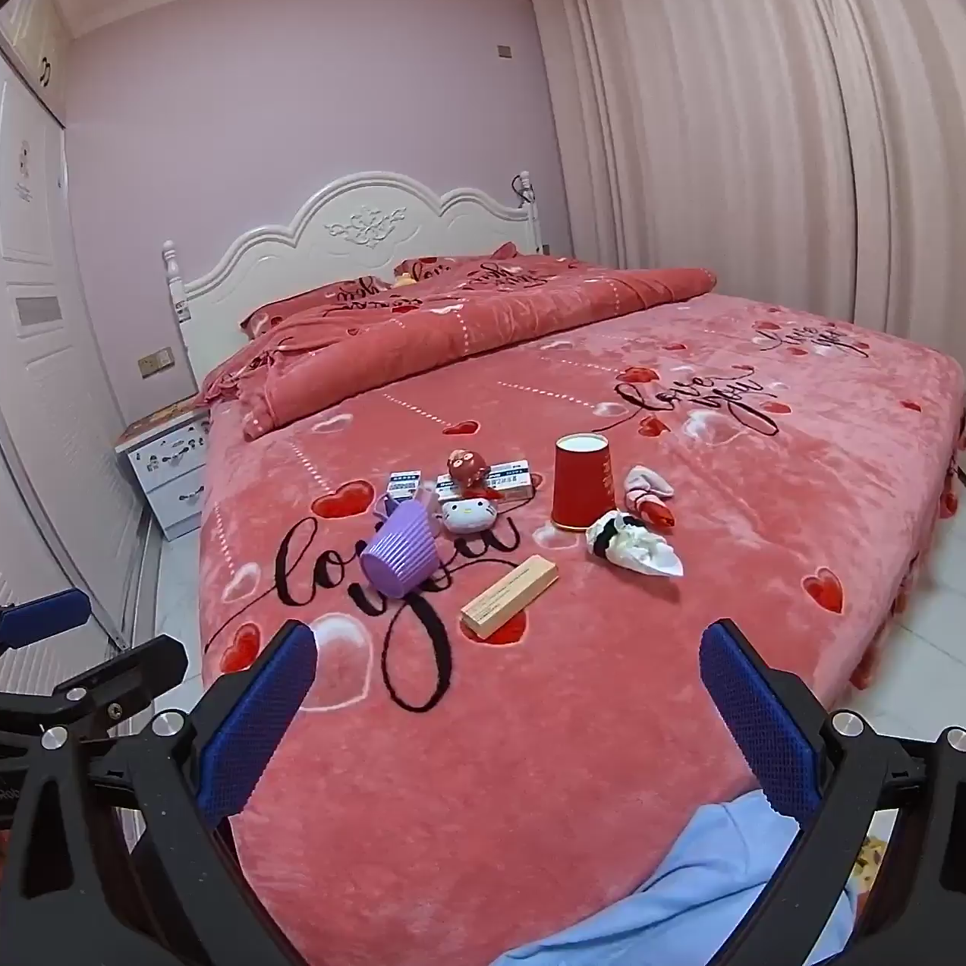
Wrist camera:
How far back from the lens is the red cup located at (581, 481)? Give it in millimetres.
440

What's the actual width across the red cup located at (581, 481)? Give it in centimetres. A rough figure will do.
6

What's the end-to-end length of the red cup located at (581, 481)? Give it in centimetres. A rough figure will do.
10

